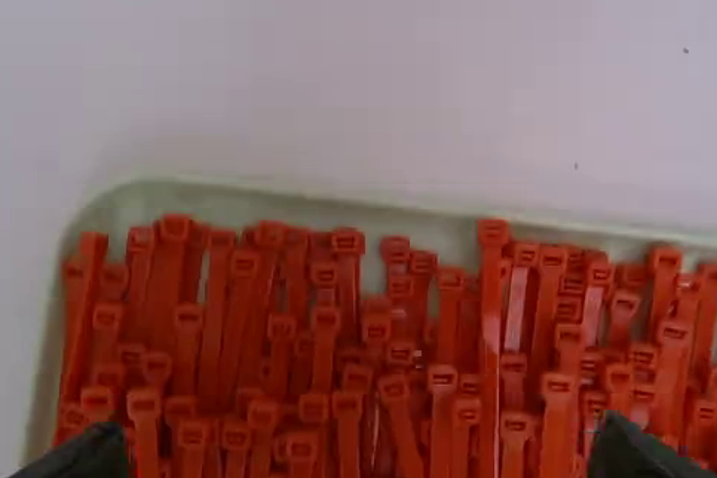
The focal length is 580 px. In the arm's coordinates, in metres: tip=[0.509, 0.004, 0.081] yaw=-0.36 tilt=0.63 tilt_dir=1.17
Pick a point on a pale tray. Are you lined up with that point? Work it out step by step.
Pale tray: pixel (239, 205)
Spot straight below the gripper: (350, 396)
Error right in the picture ≈ -0.037 m
Error up in the picture ≈ 0.062 m
Picture right, in the arm's axes = (cos(yaw), sin(yaw)) = (cos(-0.36), sin(-0.36)) = (0.936, -0.352)
Picture up, in the arm's axes = (-sin(yaw), cos(yaw)) = (0.352, 0.936)
Move = error right * picture right + error up * picture up = -0.037 * (0.936, -0.352) + 0.062 * (0.352, 0.936) = (-0.013, 0.071) m
Target = tip + move = (0.509, 0.004) + (-0.013, 0.071) = (0.496, 0.075) m
Length of the move = sqrt((-0.013)^2 + 0.071^2) = 0.072 m
Lined up (within 0.02 m)? 0.072 >= 0.02, so no
